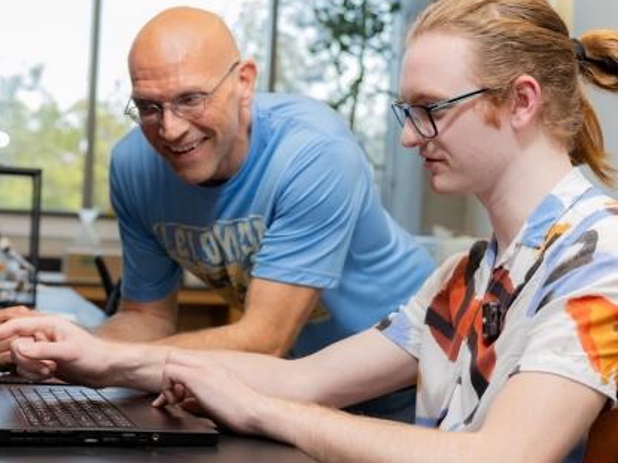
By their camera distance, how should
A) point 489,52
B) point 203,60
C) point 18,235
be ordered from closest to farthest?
point 489,52, point 203,60, point 18,235

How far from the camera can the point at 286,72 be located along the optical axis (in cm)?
606

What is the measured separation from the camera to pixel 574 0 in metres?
5.13

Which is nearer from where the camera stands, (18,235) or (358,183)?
(358,183)

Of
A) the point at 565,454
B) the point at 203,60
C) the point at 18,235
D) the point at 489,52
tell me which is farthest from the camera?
the point at 18,235

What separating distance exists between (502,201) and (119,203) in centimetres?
95

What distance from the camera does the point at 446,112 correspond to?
4.39ft

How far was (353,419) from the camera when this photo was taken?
1.18m

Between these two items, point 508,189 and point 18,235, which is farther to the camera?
point 18,235

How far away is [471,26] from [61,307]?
6.79ft

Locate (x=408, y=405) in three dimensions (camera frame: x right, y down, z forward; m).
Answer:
(0.18, 0.31, 1.97)

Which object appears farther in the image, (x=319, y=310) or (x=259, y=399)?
(x=319, y=310)

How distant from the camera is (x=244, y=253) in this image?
197 cm

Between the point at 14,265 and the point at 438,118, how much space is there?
293cm

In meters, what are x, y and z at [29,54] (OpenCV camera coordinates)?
(-1.47, -0.93, 5.79)

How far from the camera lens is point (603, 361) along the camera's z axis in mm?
1123

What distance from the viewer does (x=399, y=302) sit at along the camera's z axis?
2.09 metres

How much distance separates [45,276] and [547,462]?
442cm

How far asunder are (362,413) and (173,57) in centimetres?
70

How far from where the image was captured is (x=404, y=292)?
6.86 ft

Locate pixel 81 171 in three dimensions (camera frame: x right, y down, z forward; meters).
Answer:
(-1.22, -0.32, 5.90)

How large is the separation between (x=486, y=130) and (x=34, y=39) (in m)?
4.85

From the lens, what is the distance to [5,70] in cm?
574
